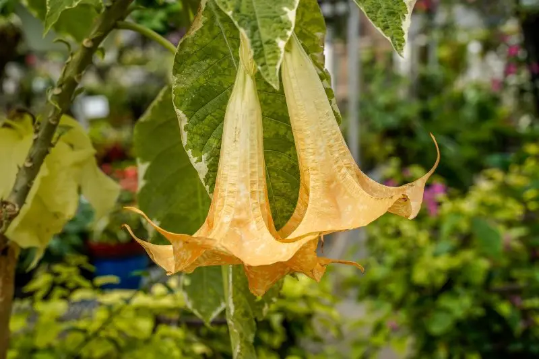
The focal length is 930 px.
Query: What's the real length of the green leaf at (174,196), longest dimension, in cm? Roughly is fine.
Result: 28 centimeters
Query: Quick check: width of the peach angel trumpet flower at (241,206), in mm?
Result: 218 millimeters
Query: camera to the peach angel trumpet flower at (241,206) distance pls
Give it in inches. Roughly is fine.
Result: 34 inches
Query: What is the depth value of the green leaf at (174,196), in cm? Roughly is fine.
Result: 115 centimeters
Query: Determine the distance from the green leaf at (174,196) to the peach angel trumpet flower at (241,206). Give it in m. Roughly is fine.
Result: 0.30 meters
